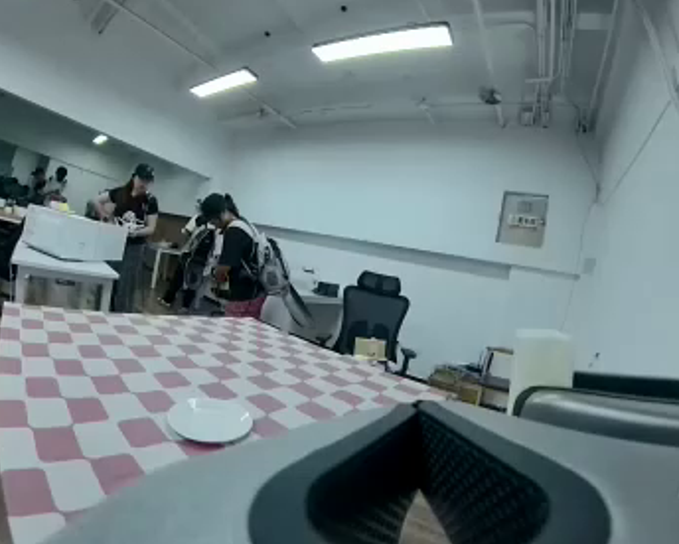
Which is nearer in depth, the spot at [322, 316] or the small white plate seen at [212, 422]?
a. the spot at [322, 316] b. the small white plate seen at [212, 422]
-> b.
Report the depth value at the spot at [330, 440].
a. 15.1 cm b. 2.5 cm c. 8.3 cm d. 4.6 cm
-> c.
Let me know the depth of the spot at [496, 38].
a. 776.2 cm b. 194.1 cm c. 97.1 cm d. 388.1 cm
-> b.
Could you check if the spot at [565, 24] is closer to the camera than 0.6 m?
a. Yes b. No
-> b.
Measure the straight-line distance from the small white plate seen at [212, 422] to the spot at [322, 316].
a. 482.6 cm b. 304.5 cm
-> b.
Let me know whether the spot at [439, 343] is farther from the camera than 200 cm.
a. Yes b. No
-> a.
